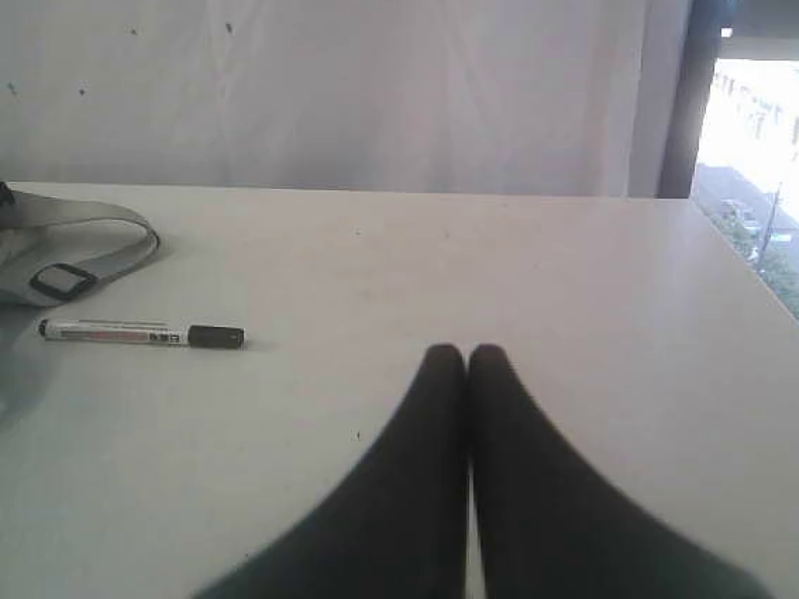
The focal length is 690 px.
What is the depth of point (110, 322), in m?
0.514
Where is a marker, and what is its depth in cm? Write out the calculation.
Location: (54, 330)
Edges: (38, 327), (242, 338)
Size in the image = √((242 − 38)² + (338 − 327)²) = 204 px
Real size ≈ 14.7 cm
Distance from the camera = focal length × real size ÷ size in the image = 690 × 14.7 ÷ 204 = 49.7 cm
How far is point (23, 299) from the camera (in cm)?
53.1
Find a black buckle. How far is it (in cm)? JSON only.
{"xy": [89, 281], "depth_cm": 56.2}
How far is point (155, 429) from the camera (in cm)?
41.2
